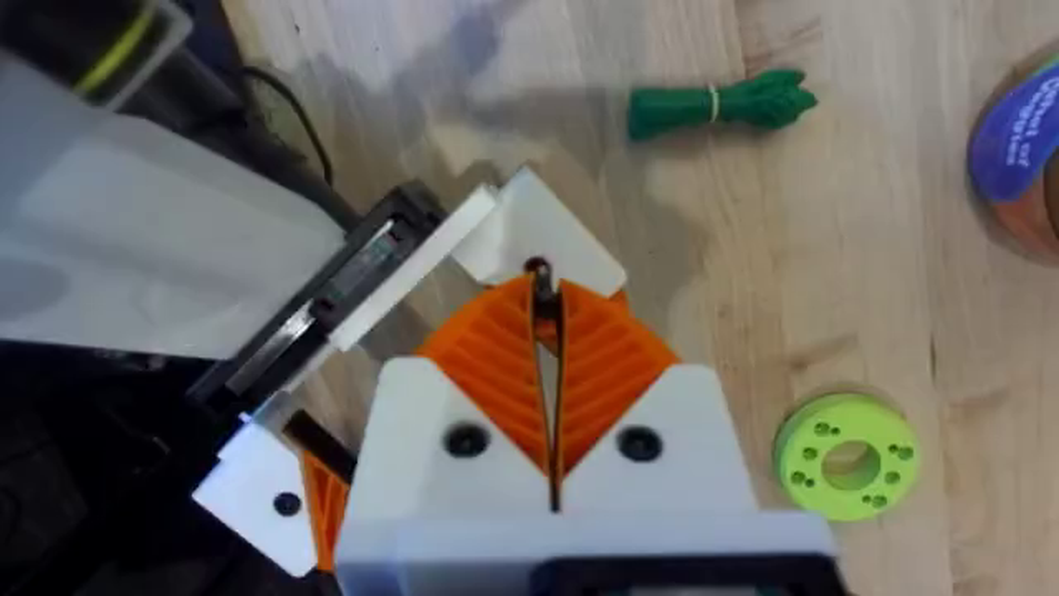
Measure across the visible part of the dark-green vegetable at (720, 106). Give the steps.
True size ≈ 10.0 cm
Edge pixels: (627, 119), (812, 94)
Size in the image = √((812 − 627)² + (119 − 94)²) = 187 px
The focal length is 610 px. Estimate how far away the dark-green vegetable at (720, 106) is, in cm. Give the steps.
Depth = focal length × true size / size in the image = 610 × 10.0 / 187 = 32.6 cm
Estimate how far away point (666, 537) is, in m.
0.10
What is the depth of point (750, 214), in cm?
37.8
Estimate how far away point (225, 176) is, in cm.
15.5
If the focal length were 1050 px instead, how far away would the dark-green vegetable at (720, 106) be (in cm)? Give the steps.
Depth = focal length × true size / size in the image = 1050 × 10.0 / 187 = 56.1 cm
